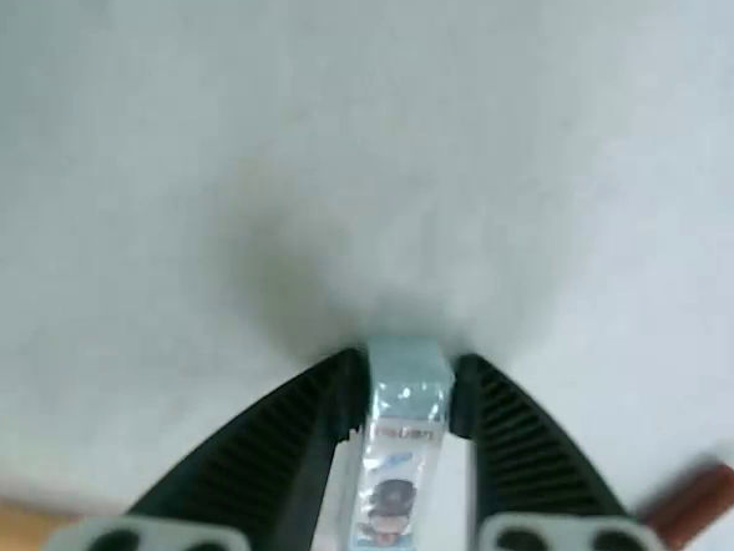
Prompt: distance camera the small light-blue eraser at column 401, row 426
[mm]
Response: 112

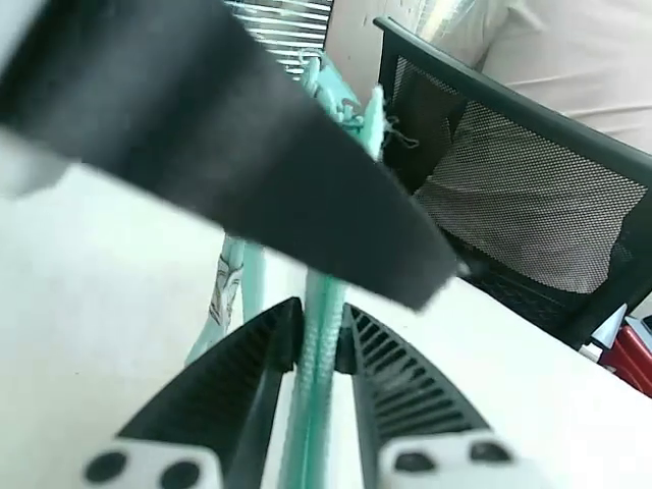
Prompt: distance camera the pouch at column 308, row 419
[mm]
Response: 125

